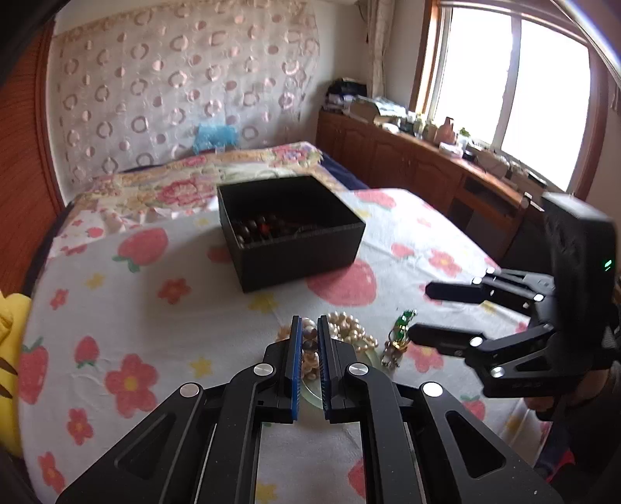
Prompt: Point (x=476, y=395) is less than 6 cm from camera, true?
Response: no

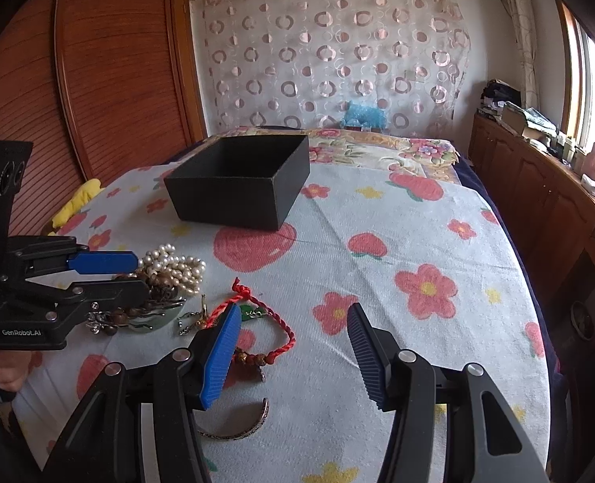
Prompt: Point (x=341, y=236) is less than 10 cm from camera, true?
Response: no

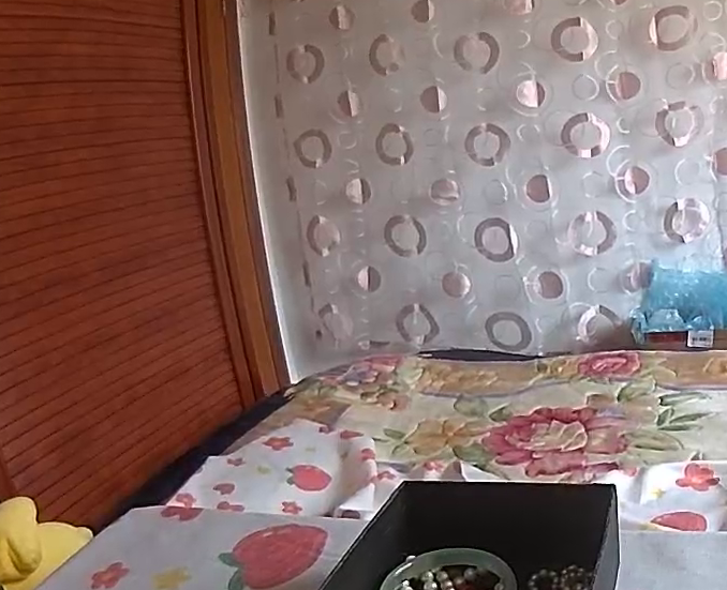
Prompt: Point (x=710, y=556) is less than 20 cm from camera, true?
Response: no

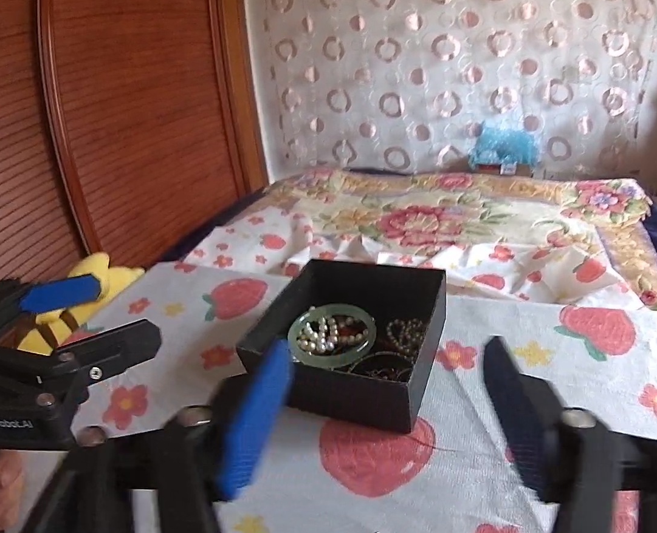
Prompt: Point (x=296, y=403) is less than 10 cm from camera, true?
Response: no

